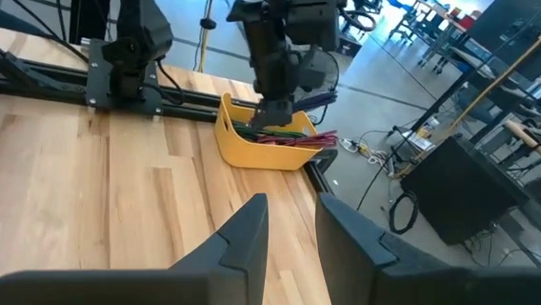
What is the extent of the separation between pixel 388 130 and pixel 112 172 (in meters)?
3.169

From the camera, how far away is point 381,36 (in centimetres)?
537.5

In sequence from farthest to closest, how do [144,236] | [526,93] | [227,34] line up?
[227,34]
[526,93]
[144,236]

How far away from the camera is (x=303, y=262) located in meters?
0.494

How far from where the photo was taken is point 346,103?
325.7cm

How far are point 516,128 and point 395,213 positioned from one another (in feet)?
3.309

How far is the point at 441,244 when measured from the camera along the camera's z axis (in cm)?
222.3

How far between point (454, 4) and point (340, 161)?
155.46 inches

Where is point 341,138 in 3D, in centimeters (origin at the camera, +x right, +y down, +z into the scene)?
(60.8, -11.8, 266.2)

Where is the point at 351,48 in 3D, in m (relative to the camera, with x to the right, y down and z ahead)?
(1.150, -1.475, 4.371)

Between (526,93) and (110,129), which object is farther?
(526,93)

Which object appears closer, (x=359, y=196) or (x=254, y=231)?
(x=254, y=231)

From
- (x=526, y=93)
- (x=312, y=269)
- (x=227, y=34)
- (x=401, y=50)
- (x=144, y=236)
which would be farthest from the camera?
(x=401, y=50)

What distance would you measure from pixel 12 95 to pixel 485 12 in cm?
309.4

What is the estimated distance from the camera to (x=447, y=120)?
3.043 m

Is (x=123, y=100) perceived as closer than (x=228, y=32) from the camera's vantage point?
Yes

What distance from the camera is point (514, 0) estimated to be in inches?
90.31

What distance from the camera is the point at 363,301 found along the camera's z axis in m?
0.069

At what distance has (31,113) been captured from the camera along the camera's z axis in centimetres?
45.1

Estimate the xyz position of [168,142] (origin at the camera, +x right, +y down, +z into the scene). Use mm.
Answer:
(-180, -17, 537)

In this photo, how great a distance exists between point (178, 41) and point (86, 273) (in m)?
2.824

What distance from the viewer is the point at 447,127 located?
2921 mm

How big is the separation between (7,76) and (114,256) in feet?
1.040
